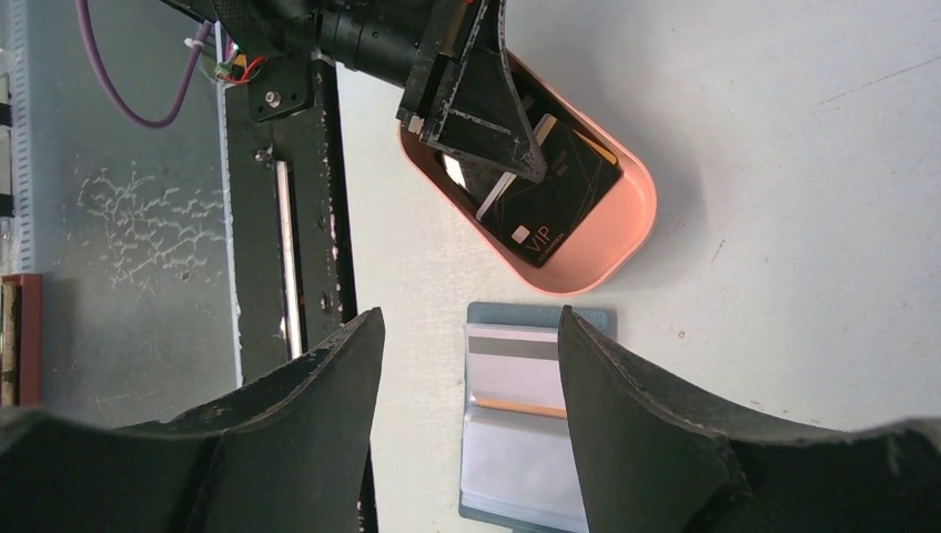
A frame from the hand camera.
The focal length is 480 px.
Does the tray at pixel (635, 228) come before or after the image centre in a left-to-right scan?
1. before
2. after
2
Should someone behind the camera, looking the same way, grab the tray at pixel (635, 228) with their right or left hand if they want to reach across their body?
1. right
2. left
2
